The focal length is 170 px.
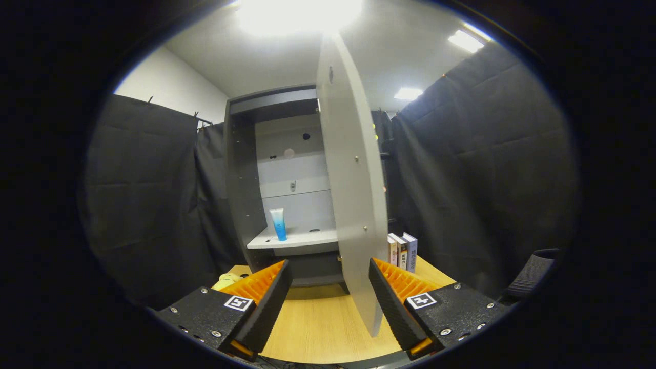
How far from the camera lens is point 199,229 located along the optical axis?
0.858 meters

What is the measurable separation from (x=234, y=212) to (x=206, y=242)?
2.527 ft

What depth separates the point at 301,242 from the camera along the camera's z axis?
0.526 m

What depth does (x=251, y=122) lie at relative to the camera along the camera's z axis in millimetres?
702

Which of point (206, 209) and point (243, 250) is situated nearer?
point (243, 250)

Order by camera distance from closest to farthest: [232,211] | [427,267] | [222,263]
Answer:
[232,211], [427,267], [222,263]

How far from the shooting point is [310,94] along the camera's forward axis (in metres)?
0.512

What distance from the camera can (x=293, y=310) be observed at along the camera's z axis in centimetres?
47.6

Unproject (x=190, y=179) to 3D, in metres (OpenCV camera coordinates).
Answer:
(-1.025, -0.101, 0.894)

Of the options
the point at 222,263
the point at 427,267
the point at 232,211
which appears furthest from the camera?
the point at 222,263

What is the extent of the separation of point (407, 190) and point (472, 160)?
711 millimetres

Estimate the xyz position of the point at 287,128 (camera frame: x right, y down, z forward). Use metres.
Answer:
(-0.227, -0.361, 0.775)

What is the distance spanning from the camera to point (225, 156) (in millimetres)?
465

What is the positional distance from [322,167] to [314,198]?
169mm

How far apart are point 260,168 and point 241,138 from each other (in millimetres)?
214

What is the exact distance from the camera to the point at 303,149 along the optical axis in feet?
2.571

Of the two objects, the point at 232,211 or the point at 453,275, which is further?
the point at 453,275

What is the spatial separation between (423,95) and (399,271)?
55.70 inches

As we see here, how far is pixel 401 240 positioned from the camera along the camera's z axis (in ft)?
2.074

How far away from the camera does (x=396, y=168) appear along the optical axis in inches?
57.79

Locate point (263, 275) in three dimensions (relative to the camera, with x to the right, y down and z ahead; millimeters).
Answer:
(-55, 77, 109)

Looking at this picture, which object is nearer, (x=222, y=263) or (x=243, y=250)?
(x=243, y=250)

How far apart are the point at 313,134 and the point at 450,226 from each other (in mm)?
1074
